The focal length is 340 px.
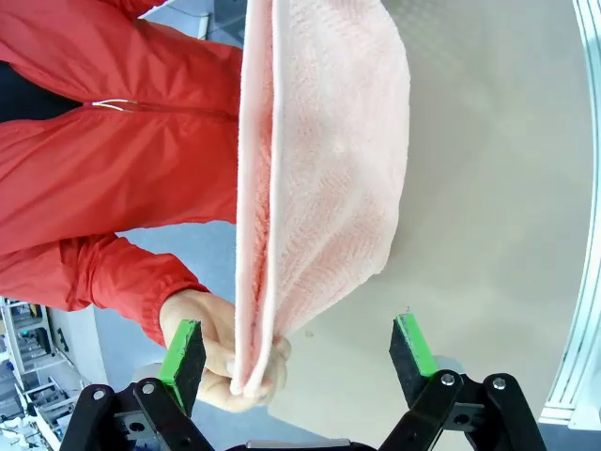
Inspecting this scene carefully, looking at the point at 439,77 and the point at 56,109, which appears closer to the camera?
the point at 56,109

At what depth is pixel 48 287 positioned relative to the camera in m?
0.421

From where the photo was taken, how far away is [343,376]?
2.142 ft

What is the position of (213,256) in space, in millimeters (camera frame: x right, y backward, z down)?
(-521, -2011, 151)

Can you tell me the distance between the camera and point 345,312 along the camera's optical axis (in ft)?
2.093

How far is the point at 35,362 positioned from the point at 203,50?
4.981 metres

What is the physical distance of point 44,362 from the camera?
139.12 inches

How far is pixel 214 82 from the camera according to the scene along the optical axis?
0.524 meters

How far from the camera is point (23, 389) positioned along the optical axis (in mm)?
3154

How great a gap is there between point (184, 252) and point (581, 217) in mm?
2116

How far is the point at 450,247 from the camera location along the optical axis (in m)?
0.530

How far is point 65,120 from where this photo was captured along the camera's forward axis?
1.197ft

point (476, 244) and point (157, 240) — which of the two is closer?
point (476, 244)

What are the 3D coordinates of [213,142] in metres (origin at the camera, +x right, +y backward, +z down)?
(-0.147, -0.555, -0.151)

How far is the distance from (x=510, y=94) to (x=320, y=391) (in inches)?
26.87

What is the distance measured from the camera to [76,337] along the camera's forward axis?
3.208m

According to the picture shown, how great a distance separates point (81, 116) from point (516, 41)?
0.681 meters

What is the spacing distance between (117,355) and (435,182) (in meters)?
3.208

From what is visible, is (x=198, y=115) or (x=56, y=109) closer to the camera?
(x=56, y=109)

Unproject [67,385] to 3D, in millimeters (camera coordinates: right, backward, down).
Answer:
(-3177, -3538, 2111)

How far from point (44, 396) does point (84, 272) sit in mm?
4706

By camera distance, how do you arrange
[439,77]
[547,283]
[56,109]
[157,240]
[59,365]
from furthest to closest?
1. [59,365]
2. [157,240]
3. [439,77]
4. [547,283]
5. [56,109]

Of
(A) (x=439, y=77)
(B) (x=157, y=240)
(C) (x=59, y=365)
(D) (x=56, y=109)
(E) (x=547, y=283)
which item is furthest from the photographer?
(C) (x=59, y=365)
